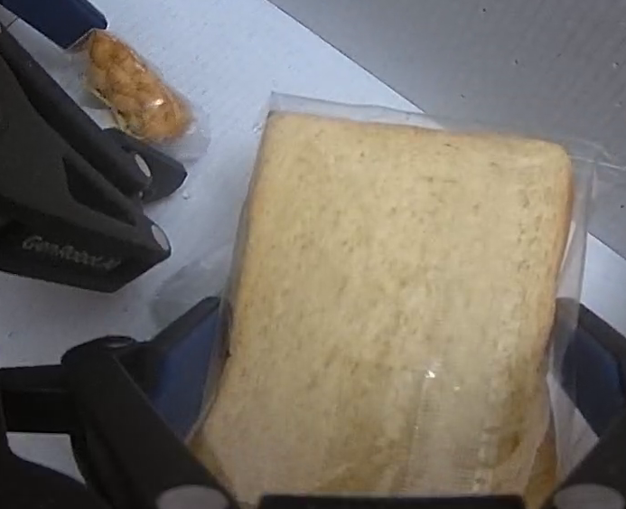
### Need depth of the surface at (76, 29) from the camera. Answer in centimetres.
Roughly 20.9 cm.

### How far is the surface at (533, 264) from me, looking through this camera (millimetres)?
Looks like 132 mm.

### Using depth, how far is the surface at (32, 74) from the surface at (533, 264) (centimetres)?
Estimated: 11.0 cm.

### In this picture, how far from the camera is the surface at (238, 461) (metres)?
The surface at (238, 461) sits about 0.133 m away.

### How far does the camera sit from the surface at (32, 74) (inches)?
It's roughly 5.0 in from the lens.

